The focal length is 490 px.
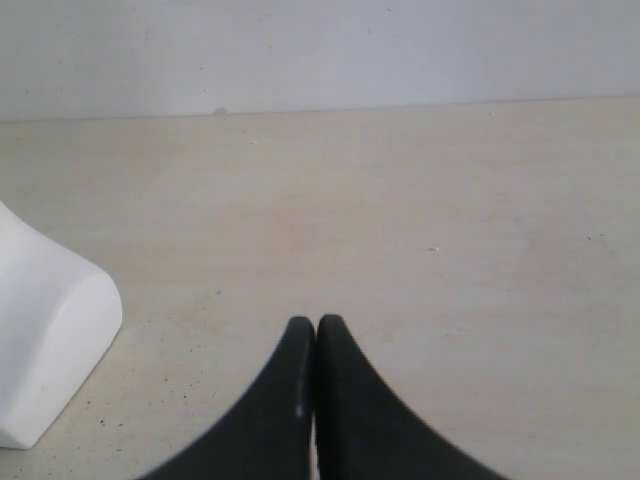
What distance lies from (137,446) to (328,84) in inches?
19.80

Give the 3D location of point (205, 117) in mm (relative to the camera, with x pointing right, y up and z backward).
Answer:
(-161, 146, -701)

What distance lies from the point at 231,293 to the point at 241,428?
1.098ft

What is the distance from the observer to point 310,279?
40.6 centimetres

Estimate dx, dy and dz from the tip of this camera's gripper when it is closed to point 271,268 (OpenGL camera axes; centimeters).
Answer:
(-4.0, -0.9, -30.1)

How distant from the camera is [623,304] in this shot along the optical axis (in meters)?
0.361

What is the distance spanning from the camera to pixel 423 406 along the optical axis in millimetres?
305

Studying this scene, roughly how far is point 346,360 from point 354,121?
1.917 feet

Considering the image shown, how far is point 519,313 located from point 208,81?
1.667 feet

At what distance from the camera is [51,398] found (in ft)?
1.013

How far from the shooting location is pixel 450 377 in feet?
1.051

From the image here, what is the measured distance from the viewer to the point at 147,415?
31.5cm

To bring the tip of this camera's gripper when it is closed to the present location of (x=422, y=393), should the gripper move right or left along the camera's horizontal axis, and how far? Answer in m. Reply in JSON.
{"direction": "right", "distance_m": 0.066}

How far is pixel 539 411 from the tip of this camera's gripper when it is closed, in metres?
0.236

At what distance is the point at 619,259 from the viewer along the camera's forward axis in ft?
1.311

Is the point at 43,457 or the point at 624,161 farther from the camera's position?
the point at 624,161

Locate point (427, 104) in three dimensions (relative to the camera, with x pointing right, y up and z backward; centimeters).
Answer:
(14.7, 15.7, -67.0)

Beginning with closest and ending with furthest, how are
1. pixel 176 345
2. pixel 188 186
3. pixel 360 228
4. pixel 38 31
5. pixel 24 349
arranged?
1. pixel 24 349
2. pixel 176 345
3. pixel 360 228
4. pixel 188 186
5. pixel 38 31

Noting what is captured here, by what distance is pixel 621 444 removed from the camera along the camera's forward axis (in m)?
0.278

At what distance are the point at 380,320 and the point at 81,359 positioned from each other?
207 mm

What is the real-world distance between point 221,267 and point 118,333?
9.6cm

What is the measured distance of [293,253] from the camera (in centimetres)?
43.5

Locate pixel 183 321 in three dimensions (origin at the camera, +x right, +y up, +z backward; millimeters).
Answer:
(-103, -77, -378)

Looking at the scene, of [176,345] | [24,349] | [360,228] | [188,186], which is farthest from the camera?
[188,186]

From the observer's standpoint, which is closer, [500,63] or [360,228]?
[360,228]

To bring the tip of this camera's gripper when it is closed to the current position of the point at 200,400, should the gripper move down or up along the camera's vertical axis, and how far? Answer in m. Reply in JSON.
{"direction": "down", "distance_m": 0.084}

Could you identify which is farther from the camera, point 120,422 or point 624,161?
point 624,161
